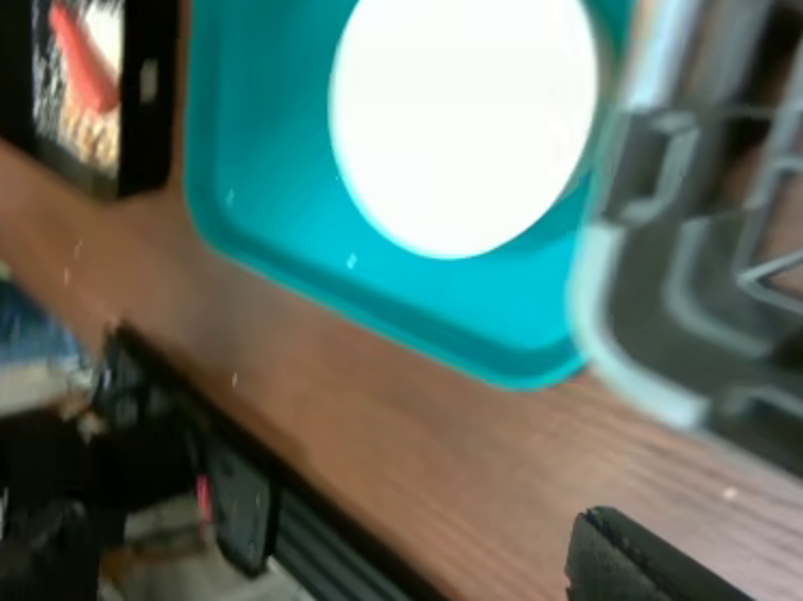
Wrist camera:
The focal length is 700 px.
Toward the white plate near 463,87, does the teal tray near 474,311 need to move up or down in the image? Up
Answer left or right: which side of the teal tray near 474,311 is the hand on in the photo? Left
Which horizontal direction in the frame should the gripper slide to line up with the white plate near 463,87? Right
